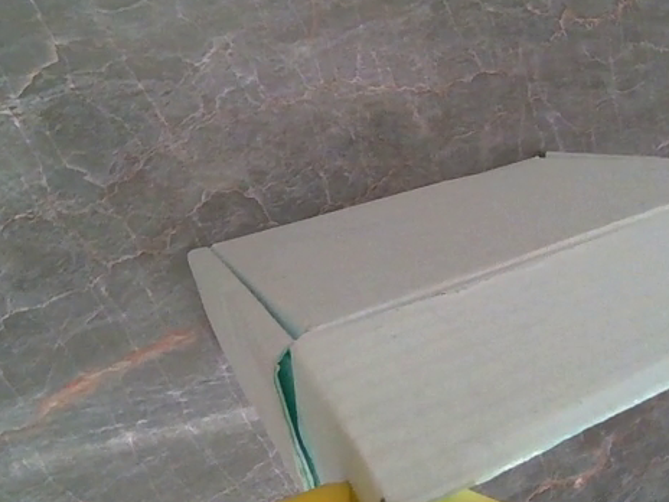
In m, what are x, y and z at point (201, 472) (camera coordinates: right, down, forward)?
(-0.050, 0.083, 0.211)

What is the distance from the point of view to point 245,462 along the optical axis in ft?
0.712

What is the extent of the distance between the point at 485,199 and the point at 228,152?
0.085m

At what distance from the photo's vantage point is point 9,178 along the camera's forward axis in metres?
0.170

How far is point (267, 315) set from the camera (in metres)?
0.118

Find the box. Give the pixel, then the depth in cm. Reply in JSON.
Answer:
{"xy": [525, 313], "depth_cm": 10.2}

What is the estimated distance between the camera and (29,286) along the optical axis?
17.8 cm

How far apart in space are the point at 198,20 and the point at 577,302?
0.464 ft

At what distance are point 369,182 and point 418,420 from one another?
0.457 feet

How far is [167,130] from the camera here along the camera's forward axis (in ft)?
0.603

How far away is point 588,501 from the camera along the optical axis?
30.1 cm

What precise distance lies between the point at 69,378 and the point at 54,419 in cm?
1.5

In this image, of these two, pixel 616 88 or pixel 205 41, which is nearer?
pixel 205 41

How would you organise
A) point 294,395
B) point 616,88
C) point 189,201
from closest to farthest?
point 294,395, point 189,201, point 616,88

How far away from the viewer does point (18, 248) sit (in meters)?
0.175

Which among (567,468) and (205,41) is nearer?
(205,41)

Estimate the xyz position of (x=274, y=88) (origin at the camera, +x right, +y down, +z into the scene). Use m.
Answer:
(-0.020, -0.054, 0.194)

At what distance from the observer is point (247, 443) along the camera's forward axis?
216 mm
